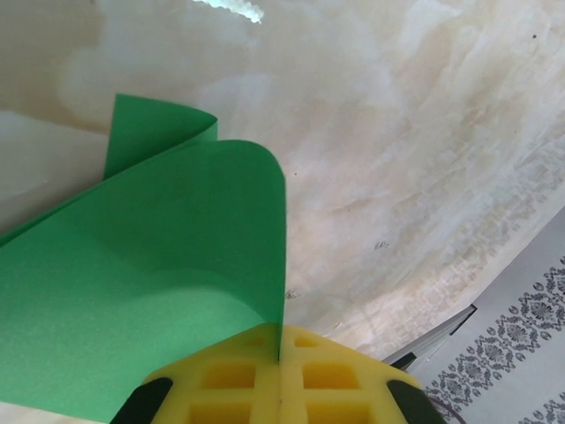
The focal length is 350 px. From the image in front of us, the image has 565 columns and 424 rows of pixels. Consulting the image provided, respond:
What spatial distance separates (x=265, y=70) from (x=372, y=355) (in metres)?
0.338

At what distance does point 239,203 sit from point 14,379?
0.071 meters

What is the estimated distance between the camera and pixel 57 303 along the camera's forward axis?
0.078m

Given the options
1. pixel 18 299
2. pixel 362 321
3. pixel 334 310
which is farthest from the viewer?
pixel 362 321

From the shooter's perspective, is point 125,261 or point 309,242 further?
point 309,242

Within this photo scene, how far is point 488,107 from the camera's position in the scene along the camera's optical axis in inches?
5.59

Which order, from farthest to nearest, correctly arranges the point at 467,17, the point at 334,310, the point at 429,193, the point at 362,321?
1. the point at 362,321
2. the point at 334,310
3. the point at 429,193
4. the point at 467,17

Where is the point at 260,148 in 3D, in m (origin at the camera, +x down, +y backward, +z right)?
(-0.016, -0.082, -0.004)

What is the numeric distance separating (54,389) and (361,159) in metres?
0.114

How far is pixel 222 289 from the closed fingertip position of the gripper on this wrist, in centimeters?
2.6

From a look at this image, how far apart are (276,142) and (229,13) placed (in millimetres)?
33

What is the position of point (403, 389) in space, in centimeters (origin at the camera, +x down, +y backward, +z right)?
(3.1, -6.1, 2.2)

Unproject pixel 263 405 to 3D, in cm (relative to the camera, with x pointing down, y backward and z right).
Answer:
(3.1, -5.7, -0.2)

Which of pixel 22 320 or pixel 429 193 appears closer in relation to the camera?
pixel 22 320

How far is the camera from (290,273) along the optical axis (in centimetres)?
13.5

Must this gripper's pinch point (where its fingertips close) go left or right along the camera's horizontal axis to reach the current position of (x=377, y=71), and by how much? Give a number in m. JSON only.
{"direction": "right", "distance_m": 0.026}

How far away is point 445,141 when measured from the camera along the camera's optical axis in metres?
0.139

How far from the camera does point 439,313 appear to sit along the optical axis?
0.422m

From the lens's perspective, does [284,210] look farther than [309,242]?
No

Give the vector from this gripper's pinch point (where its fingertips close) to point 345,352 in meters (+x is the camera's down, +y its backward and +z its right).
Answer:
(-0.005, 0.019, 0.014)

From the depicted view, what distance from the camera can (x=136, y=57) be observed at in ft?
0.186

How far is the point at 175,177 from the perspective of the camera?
75 millimetres

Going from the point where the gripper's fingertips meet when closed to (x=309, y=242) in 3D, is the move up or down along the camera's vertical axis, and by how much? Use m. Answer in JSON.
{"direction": "up", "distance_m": 0.024}

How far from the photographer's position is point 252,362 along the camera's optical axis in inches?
2.81

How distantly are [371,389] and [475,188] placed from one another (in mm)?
175

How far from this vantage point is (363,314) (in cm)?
23.2

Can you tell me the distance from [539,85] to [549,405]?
0.666m
